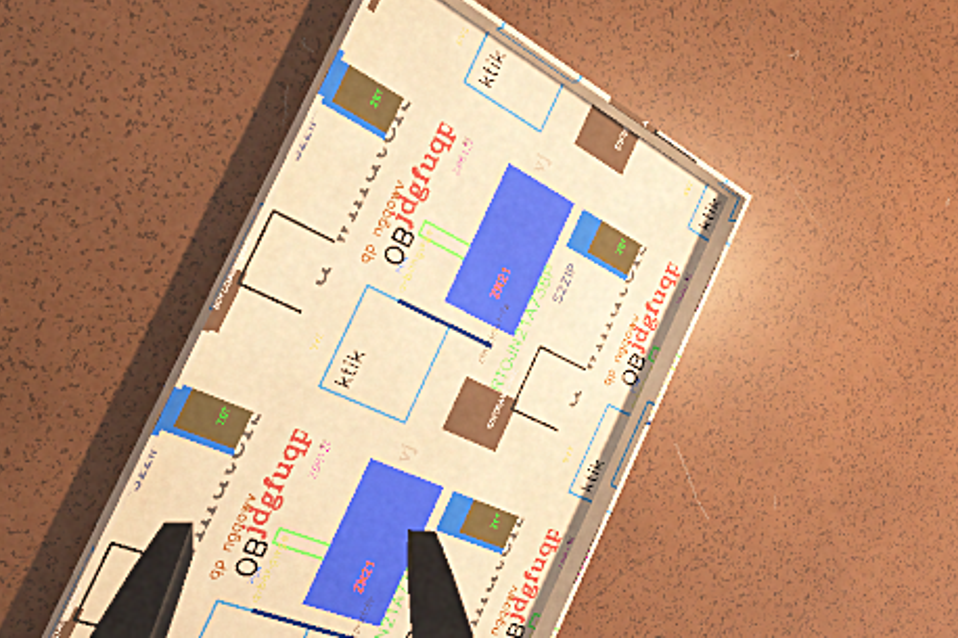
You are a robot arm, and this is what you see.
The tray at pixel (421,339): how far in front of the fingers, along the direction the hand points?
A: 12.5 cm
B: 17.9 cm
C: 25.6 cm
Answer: A: 12.5 cm
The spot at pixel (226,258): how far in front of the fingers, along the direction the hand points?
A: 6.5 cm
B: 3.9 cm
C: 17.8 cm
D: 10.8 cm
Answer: D: 10.8 cm
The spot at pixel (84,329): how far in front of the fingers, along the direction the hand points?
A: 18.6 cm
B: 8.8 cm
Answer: B: 8.8 cm
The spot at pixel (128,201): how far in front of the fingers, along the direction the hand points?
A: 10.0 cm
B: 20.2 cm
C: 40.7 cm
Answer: A: 10.0 cm
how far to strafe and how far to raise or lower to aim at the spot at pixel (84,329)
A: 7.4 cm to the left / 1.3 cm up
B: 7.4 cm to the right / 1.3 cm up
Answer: A: 7.4 cm to the left / 1.3 cm up
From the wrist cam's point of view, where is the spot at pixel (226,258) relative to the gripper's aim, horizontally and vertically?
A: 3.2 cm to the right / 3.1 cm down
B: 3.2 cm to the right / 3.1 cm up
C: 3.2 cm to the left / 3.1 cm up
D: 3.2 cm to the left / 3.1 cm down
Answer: C: 3.2 cm to the left / 3.1 cm up
